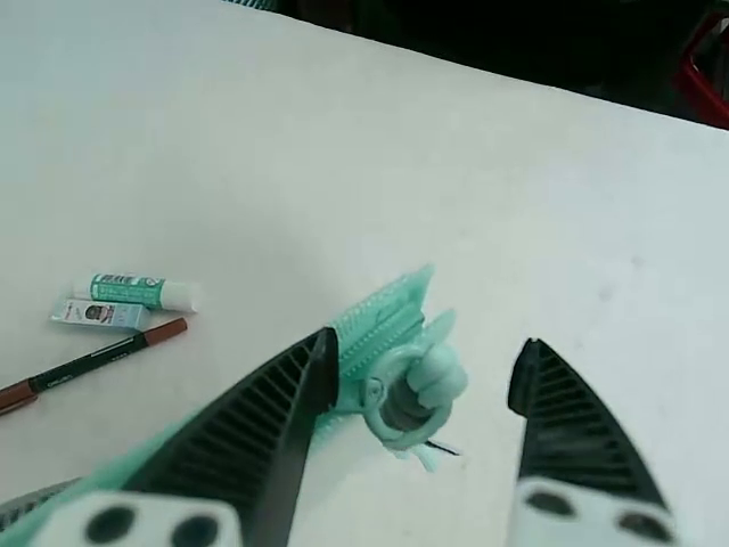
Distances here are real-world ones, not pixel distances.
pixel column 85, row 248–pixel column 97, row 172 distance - 5.8cm
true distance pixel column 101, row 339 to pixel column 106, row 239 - 6.9cm
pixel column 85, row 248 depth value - 35.2cm
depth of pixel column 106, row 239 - 35.4cm
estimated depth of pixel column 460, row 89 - 37.9cm
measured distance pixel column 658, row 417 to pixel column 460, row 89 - 25.7cm
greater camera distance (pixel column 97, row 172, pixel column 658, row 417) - pixel column 97, row 172
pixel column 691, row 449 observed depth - 30.7cm
